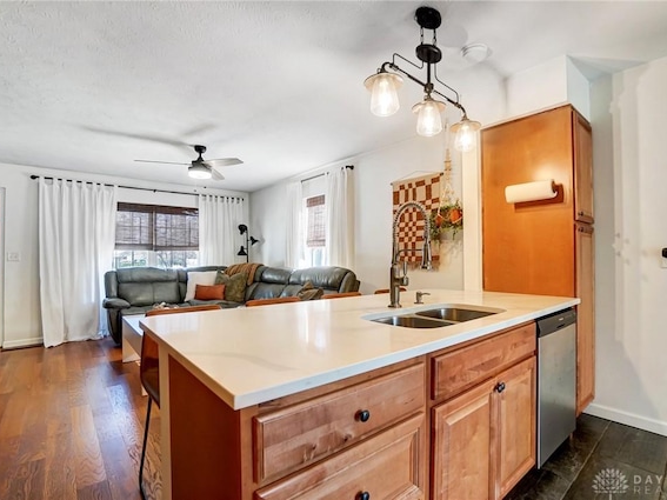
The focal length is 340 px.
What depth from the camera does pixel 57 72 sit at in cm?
229

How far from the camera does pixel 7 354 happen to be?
421 cm

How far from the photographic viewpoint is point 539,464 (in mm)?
1625

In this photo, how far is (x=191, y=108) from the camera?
2827 mm

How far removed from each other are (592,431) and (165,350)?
2.57 m

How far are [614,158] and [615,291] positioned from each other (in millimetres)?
907

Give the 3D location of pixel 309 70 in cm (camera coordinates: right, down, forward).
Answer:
(-15, -118, 223)

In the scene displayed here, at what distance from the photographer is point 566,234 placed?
2.07m

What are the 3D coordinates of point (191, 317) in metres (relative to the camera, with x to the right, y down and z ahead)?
(-0.64, 0.30, 1.55)

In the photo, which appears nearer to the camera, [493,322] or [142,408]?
[493,322]

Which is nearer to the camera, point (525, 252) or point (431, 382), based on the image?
point (431, 382)

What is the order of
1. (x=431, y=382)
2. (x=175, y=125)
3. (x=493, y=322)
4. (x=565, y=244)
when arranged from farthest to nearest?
(x=175, y=125) → (x=565, y=244) → (x=493, y=322) → (x=431, y=382)

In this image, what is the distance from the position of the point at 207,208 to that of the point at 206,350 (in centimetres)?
543

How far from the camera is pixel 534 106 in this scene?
2222mm

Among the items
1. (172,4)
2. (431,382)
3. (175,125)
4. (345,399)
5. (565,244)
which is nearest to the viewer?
(345,399)

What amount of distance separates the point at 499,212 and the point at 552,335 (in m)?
1.00

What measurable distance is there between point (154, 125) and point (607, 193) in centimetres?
371

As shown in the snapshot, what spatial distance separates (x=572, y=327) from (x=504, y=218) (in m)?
0.84

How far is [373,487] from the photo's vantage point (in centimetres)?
92

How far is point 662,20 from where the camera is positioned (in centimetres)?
172

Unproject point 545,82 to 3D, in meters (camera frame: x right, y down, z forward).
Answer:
(1.39, -1.09, 2.17)

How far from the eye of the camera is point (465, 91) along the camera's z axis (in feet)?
8.17

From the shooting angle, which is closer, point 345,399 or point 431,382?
point 345,399
